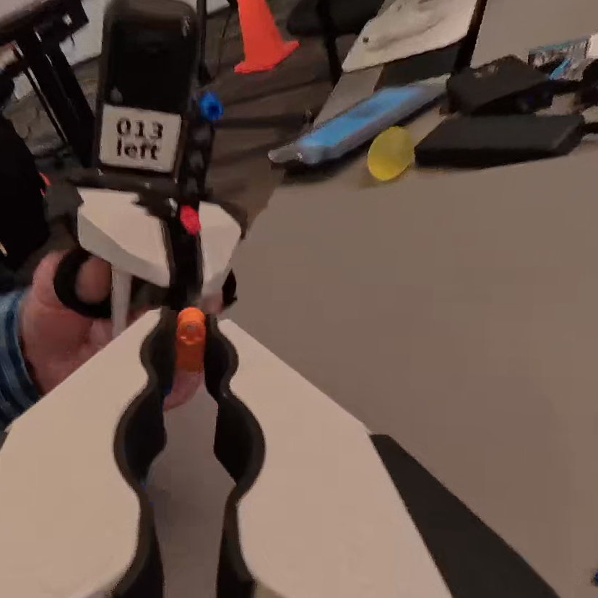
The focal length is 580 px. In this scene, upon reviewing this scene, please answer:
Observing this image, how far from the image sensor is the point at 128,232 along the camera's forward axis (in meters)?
0.19

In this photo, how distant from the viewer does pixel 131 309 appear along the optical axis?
236mm

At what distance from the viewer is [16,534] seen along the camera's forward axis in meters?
0.07

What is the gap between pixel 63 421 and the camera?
0.09 m

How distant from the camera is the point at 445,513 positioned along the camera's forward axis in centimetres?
8.2

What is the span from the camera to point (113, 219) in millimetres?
203

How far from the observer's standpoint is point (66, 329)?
281 mm

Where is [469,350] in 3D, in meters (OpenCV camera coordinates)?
(0.099, 0.036, 0.386)

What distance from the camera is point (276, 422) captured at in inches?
3.77

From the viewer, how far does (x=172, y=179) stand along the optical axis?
321mm
